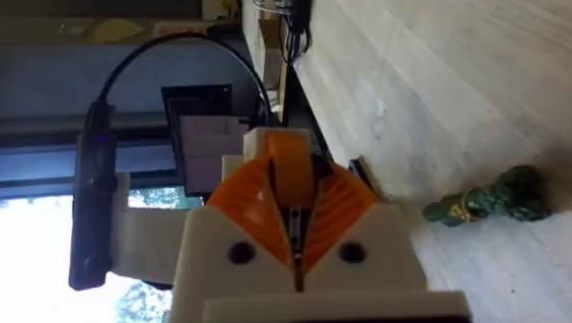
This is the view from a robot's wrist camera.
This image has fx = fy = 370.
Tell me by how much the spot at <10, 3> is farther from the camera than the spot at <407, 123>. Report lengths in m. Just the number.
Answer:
2.35
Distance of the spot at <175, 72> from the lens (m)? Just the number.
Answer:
3.18
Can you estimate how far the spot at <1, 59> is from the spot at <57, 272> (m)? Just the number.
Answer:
1.67
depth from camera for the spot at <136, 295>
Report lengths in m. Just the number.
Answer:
2.88
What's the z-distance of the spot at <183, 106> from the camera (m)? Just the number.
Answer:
2.10
